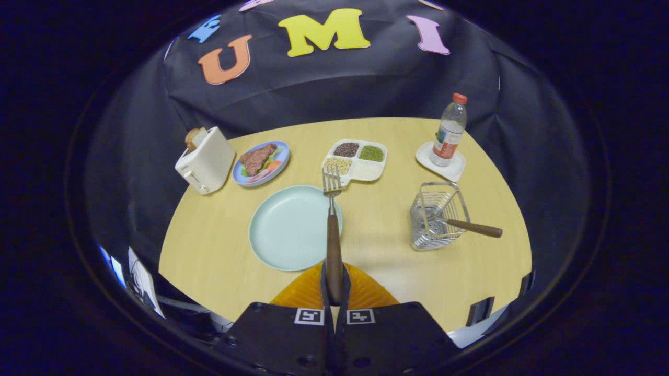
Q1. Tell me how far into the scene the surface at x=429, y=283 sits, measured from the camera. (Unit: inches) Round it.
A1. Roughly 9 in.

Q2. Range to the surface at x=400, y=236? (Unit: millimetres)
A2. Roughly 299 mm.

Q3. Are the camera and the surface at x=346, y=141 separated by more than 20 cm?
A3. Yes.

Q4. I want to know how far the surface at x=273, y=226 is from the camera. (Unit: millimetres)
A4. Roughly 346 mm.

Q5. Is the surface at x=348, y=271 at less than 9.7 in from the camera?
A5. Yes.

